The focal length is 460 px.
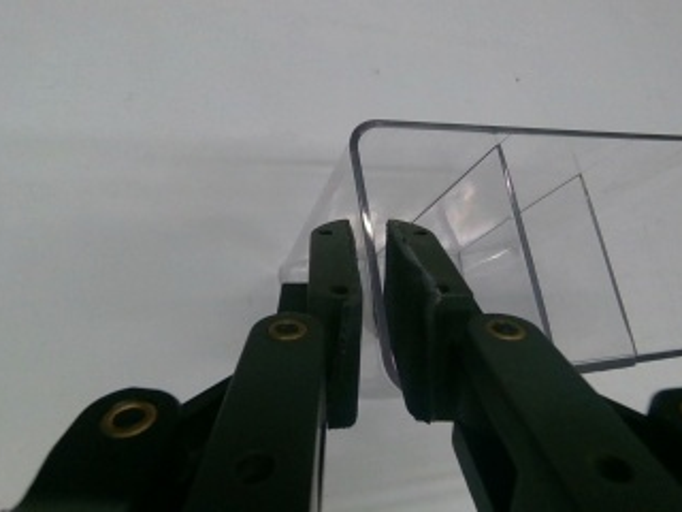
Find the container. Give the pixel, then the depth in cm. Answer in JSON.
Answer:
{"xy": [576, 244], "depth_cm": 16.4}

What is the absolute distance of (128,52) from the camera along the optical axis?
0.208 metres

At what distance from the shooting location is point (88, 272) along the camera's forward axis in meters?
0.175

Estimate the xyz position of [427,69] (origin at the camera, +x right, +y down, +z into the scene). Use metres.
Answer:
(0.047, -0.103, 0.254)

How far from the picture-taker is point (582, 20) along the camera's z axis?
0.305 metres

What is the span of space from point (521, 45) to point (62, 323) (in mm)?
284

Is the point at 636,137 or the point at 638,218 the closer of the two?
the point at 636,137

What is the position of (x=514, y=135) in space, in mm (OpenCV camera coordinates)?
(44, -31, 118)

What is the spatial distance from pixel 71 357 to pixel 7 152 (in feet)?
0.283

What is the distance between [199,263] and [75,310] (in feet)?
0.157

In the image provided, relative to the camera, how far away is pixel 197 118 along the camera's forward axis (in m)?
0.208

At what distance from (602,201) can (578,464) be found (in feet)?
0.464

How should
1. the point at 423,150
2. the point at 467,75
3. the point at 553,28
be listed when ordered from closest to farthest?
1. the point at 423,150
2. the point at 467,75
3. the point at 553,28

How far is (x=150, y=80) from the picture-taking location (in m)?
0.207

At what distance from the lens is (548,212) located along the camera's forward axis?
0.160m

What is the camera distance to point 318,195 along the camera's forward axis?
0.696 feet

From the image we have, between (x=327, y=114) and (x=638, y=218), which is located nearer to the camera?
(x=638, y=218)

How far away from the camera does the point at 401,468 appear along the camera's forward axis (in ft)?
0.607
